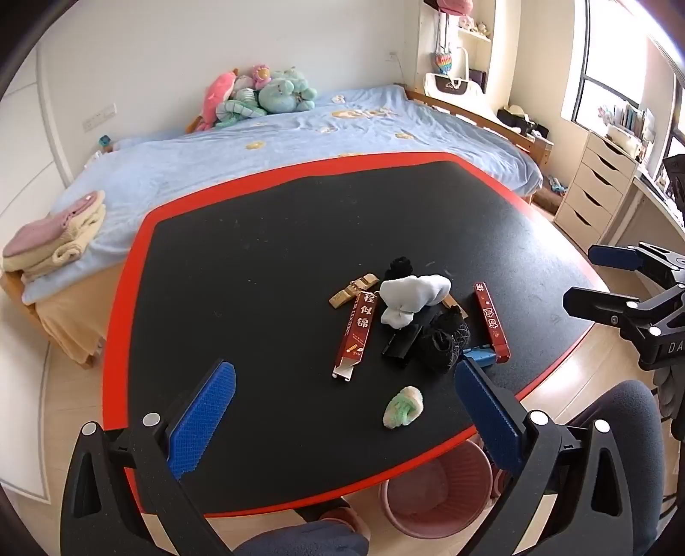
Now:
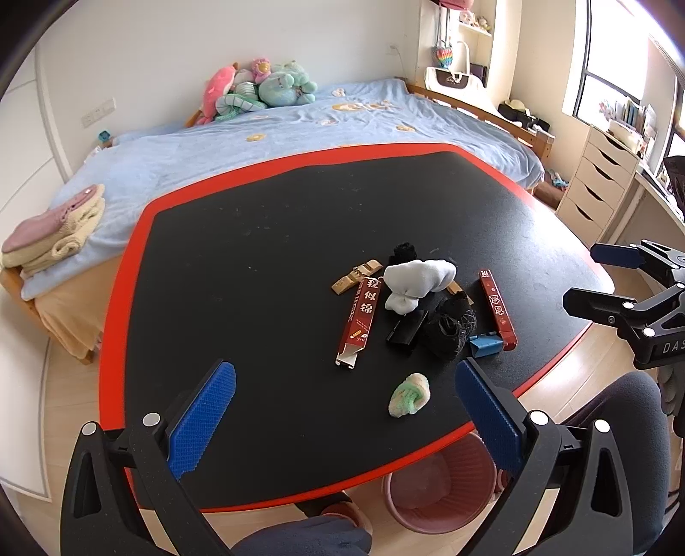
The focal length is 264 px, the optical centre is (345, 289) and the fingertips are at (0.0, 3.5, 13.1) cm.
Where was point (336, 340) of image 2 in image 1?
[333, 354]
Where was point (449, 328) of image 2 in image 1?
[442, 343]
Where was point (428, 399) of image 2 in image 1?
[421, 411]
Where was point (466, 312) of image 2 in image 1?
[459, 327]
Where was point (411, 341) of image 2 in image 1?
[405, 354]
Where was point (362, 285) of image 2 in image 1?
[359, 299]
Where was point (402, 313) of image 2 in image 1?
[397, 327]
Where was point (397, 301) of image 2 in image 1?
[392, 315]
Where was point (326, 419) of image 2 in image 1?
[323, 429]
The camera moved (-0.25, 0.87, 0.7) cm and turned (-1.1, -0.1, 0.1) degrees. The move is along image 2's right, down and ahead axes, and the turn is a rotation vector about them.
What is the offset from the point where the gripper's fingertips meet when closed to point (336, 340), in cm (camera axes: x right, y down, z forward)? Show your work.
Match in image 1: (333, 354)
Lens distortion: small
Without the rotation = (333, 354) rotated by (1.1, 0.1, -0.1) degrees = (334, 349)
Disparity in y = 349 − 340 = 9 px, too small to triangulate
Depth by eye ≈ 22.8 cm
Right of the camera = (x − centre x) × depth ÷ focal length = (336 − 345) × 22.8 ÷ 264 = -0.8 cm
Down from the camera = (y − centre y) × depth ÷ focal length = (340 − 289) × 22.8 ÷ 264 = 4.4 cm
From the fingertips = (right, down, depth) − fingertips = (-0.8, 4.4, 22.8) − (0.0, 3.5, 13.1) = (-0.8, 0.9, 9.7) cm
Between the fingers? no
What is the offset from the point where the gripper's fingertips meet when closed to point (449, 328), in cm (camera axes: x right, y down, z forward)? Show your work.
Match in image 1: (442, 343)
Lens distortion: small
Without the rotation = (442, 343) rotated by (1.1, 0.1, -0.1) degrees = (442, 338)
Disparity in y = 338 − 328 = 10 px
Pixels from centre = 338 − 289 = 49 px
Depth = (focal length × move down − pixels from centre × move ahead) ÷ disparity = (264 × 0.87 − 49 × 0.7) ÷ 10 = (229.68 − 34.3) ÷ 10 = 195.38 ÷ 10 = 19.5 cm
Right of the camera ≈ 8.2 cm
Down from the camera ≈ 3.1 cm
From the fingertips = (right, down, depth) − fingertips = (8.2, 3.1, 19.5) − (0.0, 3.5, 13.1) = (8.2, -0.4, 6.4) cm
Between the fingers? no
